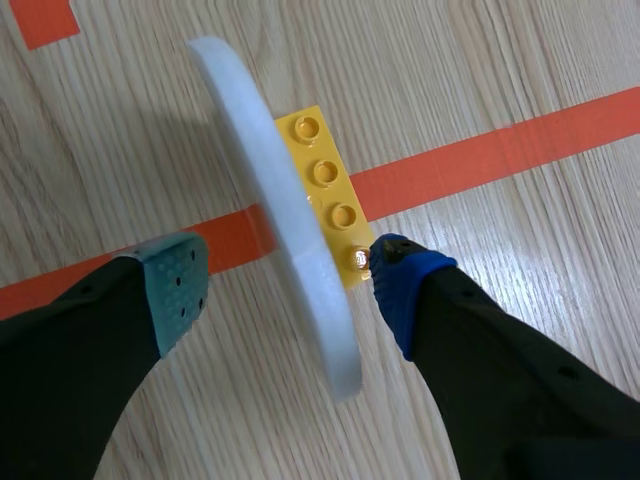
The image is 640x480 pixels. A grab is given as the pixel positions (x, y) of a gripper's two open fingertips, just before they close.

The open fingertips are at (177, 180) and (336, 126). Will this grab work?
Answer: Yes

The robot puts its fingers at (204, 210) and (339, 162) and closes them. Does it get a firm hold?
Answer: Yes

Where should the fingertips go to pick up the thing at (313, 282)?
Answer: [[231, 242], [339, 198]]

